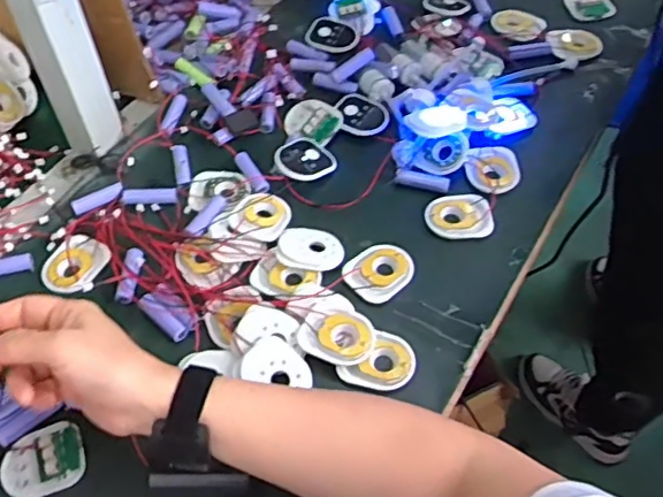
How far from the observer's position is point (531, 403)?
47.44 inches

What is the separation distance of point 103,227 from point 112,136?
107mm

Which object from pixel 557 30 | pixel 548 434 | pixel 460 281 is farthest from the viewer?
pixel 548 434

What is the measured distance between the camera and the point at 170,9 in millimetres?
736

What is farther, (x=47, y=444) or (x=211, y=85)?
(x=211, y=85)

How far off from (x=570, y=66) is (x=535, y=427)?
744 mm

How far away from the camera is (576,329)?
1.299m

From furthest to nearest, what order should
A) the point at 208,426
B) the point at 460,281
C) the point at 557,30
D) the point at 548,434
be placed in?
1. the point at 548,434
2. the point at 557,30
3. the point at 460,281
4. the point at 208,426

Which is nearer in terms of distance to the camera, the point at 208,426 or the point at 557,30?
the point at 208,426

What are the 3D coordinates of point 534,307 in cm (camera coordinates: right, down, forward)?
(41.3, 12.1, 132.0)

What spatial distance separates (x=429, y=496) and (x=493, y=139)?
14.73 inches

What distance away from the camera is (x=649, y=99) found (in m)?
0.641

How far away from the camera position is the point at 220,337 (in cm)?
51.5

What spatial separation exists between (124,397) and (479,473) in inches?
8.76

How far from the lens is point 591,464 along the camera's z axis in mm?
1161

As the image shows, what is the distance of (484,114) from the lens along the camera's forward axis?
651 mm

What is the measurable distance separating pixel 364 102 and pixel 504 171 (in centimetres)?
16.1

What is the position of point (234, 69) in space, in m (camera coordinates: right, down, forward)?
(-0.106, -0.195, 0.694)

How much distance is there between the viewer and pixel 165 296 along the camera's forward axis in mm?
530

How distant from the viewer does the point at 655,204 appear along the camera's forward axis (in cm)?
74.4

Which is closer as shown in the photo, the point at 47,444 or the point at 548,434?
the point at 47,444

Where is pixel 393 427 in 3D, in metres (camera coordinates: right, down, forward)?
(0.038, 0.112, 0.402)

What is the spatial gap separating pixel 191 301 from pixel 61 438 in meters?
0.140
